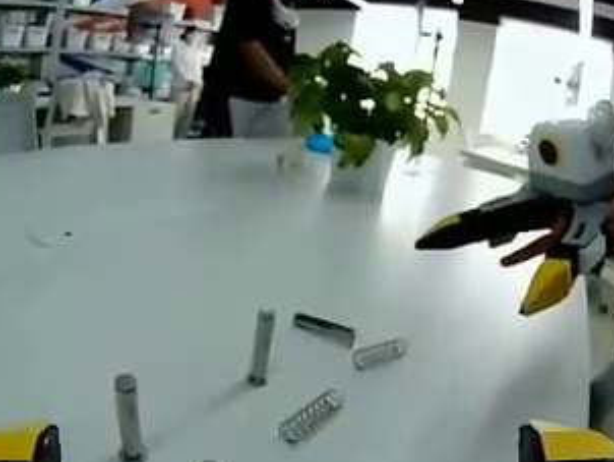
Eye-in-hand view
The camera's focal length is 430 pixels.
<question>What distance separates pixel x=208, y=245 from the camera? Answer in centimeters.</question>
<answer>about 53.6 centimeters</answer>
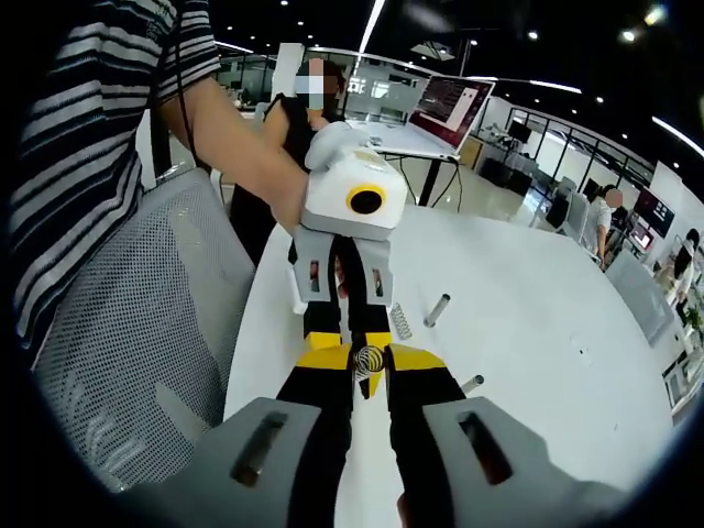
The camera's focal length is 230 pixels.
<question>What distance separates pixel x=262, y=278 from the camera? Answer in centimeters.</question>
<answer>about 32.7 centimeters</answer>
